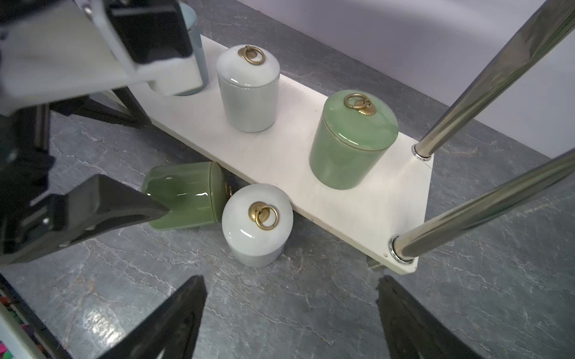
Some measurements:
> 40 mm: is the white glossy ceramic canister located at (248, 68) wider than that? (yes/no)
yes
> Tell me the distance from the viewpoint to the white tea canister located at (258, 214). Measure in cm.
approx. 20.1 cm
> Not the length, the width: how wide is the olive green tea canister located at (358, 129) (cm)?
approx. 7.2 cm
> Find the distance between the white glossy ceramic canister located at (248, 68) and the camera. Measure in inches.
approx. 8.8 in
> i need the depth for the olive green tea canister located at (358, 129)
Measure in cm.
approx. 19.4 cm
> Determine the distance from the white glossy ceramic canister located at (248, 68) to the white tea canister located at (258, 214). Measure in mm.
approx. 151 mm
